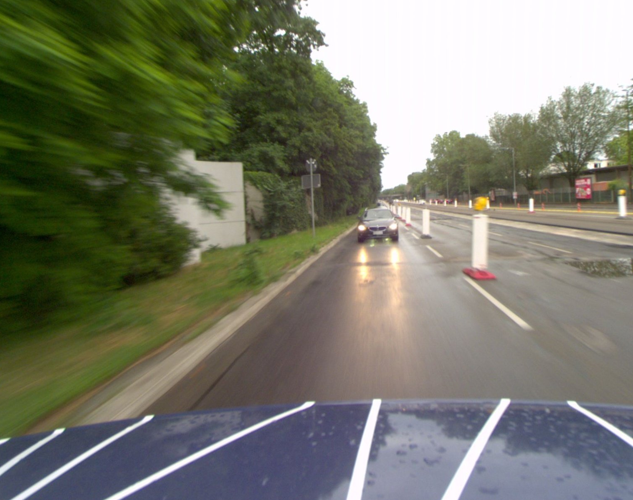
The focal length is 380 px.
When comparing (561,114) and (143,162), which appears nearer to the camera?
(143,162)

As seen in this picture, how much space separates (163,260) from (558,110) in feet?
173

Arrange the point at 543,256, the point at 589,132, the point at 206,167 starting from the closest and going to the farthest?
the point at 543,256, the point at 206,167, the point at 589,132

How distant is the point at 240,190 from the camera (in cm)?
2001

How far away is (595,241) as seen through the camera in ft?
41.0

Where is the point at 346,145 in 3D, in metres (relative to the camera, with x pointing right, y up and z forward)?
(2.37, 7.77, 27.66)

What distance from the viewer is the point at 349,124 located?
32468 millimetres

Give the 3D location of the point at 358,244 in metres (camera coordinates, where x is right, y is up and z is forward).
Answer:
(1.94, 0.26, 16.41)

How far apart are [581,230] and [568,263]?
8918mm

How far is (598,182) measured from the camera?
49.1 metres

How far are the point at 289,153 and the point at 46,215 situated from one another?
20.0 metres

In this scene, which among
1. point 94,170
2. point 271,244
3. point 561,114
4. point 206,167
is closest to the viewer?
point 94,170

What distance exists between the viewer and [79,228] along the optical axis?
15.8 feet

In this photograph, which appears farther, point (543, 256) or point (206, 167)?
point (206, 167)

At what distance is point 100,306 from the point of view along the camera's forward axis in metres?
7.60

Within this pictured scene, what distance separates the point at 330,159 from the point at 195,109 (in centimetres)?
2271

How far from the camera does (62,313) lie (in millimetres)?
6595

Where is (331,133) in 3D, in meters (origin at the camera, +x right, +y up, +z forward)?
(1.34, 9.04, 28.96)

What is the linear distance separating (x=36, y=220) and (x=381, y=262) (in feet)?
26.4

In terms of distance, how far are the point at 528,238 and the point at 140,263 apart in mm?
13562

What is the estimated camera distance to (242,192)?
2007 centimetres

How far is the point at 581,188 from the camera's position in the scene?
44805 millimetres

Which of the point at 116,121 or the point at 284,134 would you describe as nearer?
the point at 116,121
